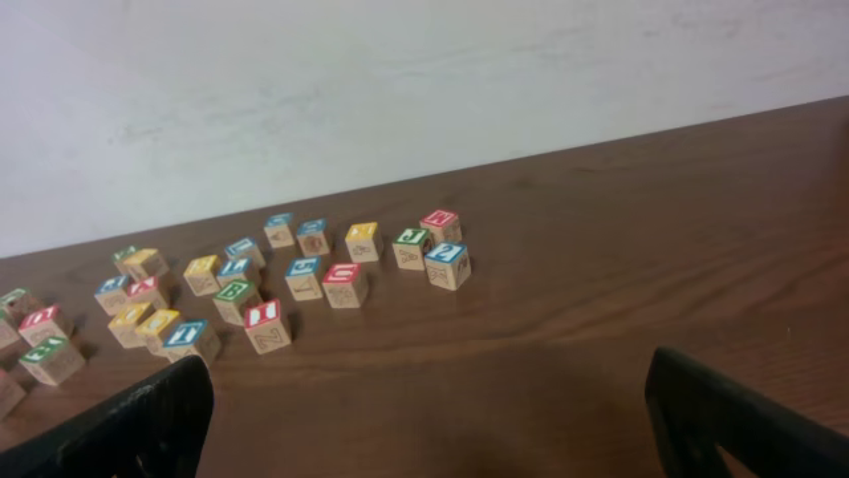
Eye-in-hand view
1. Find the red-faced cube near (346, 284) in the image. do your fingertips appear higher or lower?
In the image, the fingertips appear lower than the red-faced cube near (346, 284).
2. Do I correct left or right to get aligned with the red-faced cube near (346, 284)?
Going by the photo, left.
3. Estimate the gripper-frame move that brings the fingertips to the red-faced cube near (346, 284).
The gripper should go 2.6 in left, 4.9 in down and 10.0 in forward.
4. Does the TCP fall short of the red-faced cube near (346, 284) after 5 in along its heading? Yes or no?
Yes.
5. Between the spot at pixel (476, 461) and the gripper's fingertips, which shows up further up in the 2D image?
In the 2D image, the gripper's fingertips appear further up.
